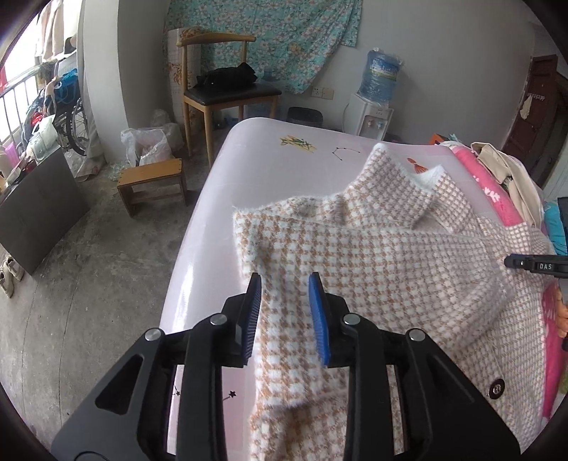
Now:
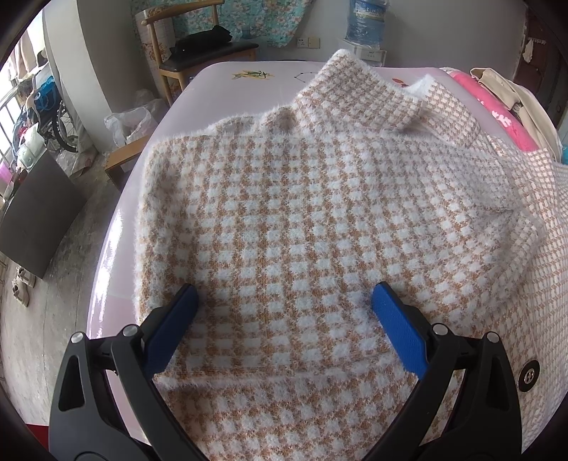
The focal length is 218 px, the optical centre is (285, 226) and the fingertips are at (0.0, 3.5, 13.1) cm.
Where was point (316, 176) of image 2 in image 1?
[368, 261]
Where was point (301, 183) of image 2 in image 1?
[360, 266]
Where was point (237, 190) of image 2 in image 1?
[321, 268]
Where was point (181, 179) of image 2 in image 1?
[275, 252]
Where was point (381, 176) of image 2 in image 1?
[406, 263]
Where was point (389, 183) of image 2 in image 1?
[411, 268]
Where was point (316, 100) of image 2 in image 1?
[363, 194]
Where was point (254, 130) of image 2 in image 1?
[321, 215]
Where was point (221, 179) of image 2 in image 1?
[309, 259]
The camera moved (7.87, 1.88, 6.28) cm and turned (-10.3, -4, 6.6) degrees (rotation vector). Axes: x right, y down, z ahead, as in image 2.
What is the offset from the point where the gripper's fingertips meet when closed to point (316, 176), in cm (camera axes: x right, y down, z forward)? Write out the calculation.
In image 1: (368, 261)
Lens distortion: too large to triangulate
Depth ≈ 14.1 cm
Right of the camera = (x − centre x) × depth / focal length = (316 − 285) × 14.1 / 218 = 2.0 cm
Down from the camera = (y − centre y) × depth / focal length = (176 − 226) × 14.1 / 218 = -3.2 cm
Offset = (right, down, depth) − fingertips = (2.0, -3.2, 14.1) − (0.0, 3.5, 13.1) = (2.0, -6.7, 1.0) cm
Between the fingers? no
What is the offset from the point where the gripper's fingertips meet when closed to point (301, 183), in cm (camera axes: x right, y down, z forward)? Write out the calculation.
In image 1: (360, 266)
Lens distortion: small
Without the rotation = (360, 266) rotated by (10.3, 4, -6.6) degrees = (378, 217)
Shift in x = 378 − 301 = 77 px
Pixels from centre = 378 − 285 = 93 px
Depth = (focal length × move right − pixels from centre × move ahead) / shift = (218 × 7.87 − 93 × 6.28) / 77 = (1715.66 − 584.04) / 77 = 1131.62 / 77 = 14.7 cm
Right of the camera = (x − centre x) × depth / focal length = (301 − 285) × 14.7 / 218 = 1.1 cm
Down from the camera = (y − centre y) × depth / focal length = (183 − 226) × 14.7 / 218 = -2.9 cm
Offset = (right, down, depth) − fingertips = (1.1, -2.9, 14.7) − (0.0, 3.5, 13.1) = (1.1, -6.4, 1.6) cm
Between the fingers? no
